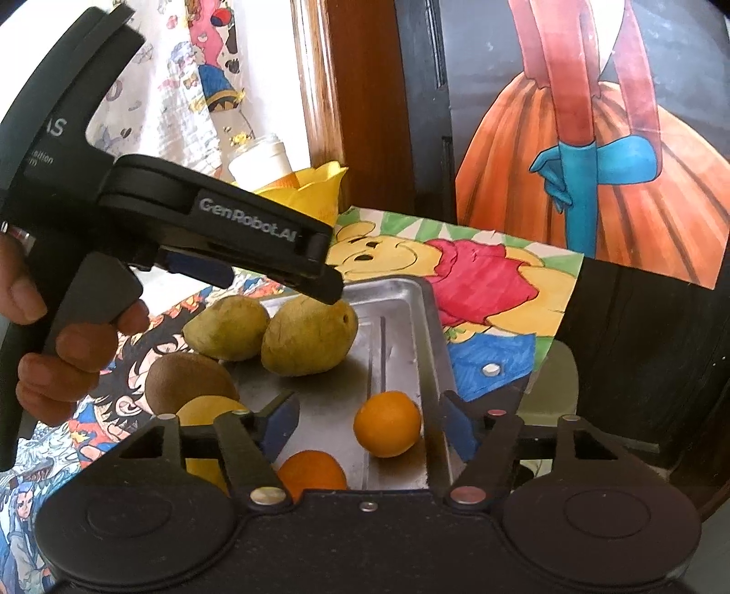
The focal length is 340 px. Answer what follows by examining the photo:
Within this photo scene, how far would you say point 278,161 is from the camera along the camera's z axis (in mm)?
411

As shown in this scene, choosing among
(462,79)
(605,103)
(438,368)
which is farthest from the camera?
(462,79)

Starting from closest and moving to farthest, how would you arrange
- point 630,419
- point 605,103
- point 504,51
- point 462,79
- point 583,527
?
point 583,527, point 605,103, point 504,51, point 462,79, point 630,419

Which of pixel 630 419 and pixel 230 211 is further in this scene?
pixel 630 419

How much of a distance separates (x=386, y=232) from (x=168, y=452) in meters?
0.445

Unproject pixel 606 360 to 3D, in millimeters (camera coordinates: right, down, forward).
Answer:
(524, 101, 615)

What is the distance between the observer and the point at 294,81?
495 millimetres

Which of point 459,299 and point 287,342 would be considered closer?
point 287,342

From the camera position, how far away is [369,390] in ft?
0.708

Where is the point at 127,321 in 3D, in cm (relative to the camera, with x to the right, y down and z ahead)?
(-10.7, 0.3, 12.4)

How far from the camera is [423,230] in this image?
46.6 centimetres

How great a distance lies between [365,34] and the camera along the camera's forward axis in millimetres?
477

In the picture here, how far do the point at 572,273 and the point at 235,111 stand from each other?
556 millimetres

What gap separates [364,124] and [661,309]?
0.691 m

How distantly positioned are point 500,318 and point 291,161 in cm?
51.5

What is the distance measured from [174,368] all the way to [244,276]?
0.691ft

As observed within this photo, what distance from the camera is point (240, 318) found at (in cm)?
24.2

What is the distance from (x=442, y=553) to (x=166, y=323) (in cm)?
37.8

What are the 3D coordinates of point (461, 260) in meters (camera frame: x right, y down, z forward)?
(0.108, -0.063, 0.382)

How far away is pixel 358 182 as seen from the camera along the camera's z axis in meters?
0.583

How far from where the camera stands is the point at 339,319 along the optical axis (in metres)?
0.216

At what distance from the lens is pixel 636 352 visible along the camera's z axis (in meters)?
0.568

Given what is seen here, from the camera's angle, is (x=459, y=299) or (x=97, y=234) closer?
(x=97, y=234)
